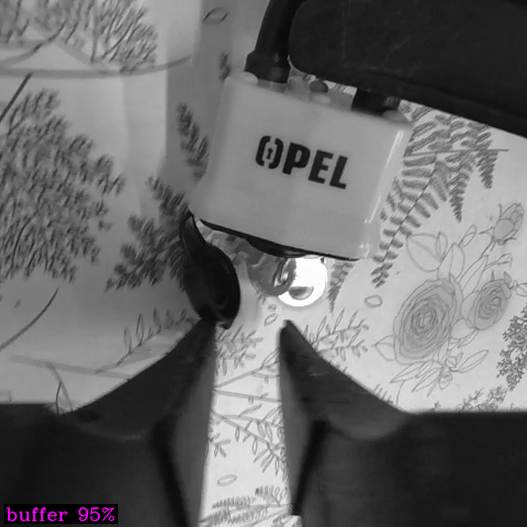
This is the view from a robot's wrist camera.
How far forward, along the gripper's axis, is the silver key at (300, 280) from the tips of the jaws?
roughly 0.019 m

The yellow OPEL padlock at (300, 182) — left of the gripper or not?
no

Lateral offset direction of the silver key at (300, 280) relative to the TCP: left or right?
right

